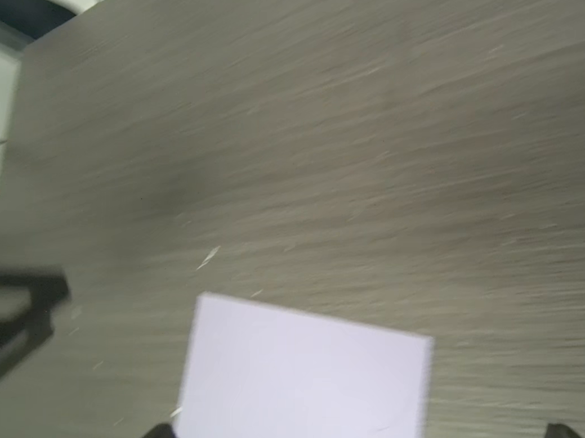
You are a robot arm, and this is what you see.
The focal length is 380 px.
1. sheet visible? (yes/no)
Yes.
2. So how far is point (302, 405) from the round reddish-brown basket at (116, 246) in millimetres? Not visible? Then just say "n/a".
n/a
3. Please report the distance between the lens and point (146, 340). (in millimetres)
360mm.
4. Tell me the distance between point (473, 1) and point (474, 167). (in millimetres)
110mm.
